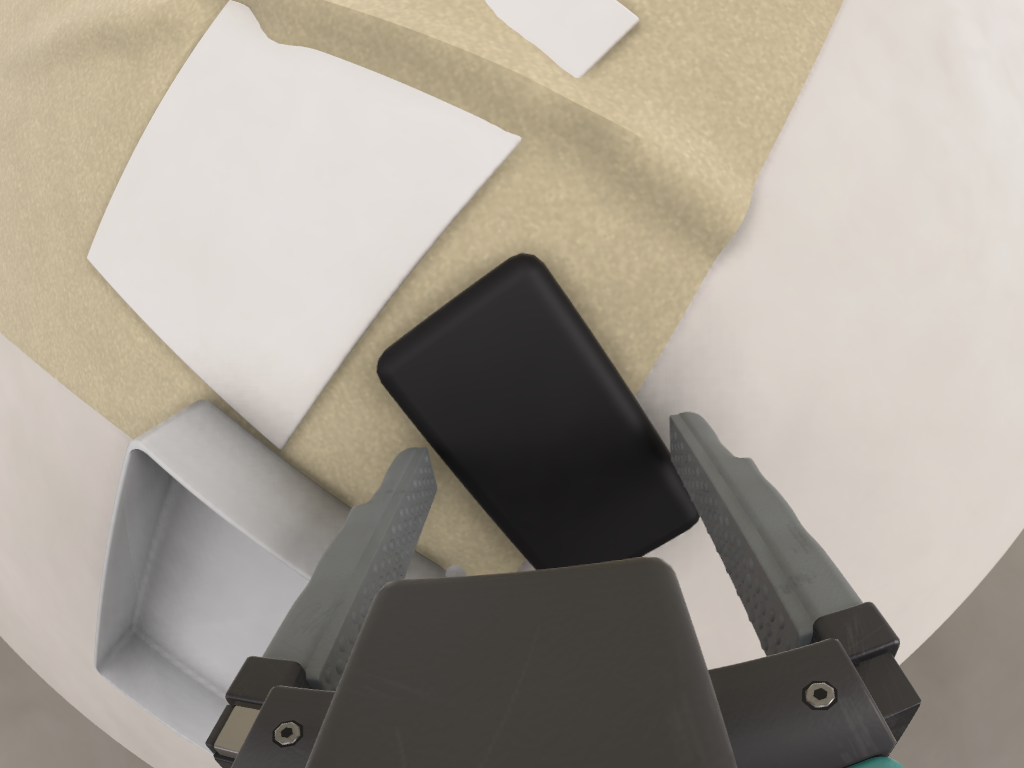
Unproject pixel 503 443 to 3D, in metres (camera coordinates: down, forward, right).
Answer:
(0.020, 0.166, -0.003)

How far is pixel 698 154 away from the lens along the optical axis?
0.502 feet

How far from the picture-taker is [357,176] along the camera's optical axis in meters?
0.162

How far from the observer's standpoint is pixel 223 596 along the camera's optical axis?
0.227 meters

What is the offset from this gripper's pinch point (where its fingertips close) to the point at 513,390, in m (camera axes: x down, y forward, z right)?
(-0.021, -0.006, -0.012)

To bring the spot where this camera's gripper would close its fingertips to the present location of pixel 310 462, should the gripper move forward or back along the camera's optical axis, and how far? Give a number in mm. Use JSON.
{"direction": "forward", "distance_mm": 34}

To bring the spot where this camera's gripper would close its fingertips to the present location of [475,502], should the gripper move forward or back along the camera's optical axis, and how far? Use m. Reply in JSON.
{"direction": "forward", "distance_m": 0.034}

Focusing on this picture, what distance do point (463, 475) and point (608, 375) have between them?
0.197ft

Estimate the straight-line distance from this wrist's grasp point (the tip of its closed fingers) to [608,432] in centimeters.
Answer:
2.1

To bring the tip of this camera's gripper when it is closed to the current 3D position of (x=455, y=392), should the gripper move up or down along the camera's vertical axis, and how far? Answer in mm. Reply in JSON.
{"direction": "up", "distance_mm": 21}

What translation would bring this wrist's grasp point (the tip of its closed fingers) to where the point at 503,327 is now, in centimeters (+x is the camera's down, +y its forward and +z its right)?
(-4.1, -1.2, -1.5)

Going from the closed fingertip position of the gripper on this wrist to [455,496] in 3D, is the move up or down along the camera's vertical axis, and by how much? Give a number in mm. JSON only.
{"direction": "down", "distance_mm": 22}

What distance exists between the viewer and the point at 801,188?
0.157 metres

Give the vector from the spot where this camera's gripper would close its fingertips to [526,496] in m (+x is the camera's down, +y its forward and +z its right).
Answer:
(0.016, 0.005, -0.008)

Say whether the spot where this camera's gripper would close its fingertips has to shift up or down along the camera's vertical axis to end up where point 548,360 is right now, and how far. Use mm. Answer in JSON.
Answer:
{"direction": "up", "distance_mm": 31}

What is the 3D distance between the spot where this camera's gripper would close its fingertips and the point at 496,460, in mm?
18

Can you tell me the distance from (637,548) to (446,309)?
110 millimetres

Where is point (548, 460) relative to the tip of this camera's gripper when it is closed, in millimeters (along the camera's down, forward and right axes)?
(2, 1, -1)

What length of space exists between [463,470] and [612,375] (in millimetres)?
60

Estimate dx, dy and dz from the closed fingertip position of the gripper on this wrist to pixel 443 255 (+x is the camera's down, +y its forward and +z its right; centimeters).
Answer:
(-6.9, 0.6, -3.7)
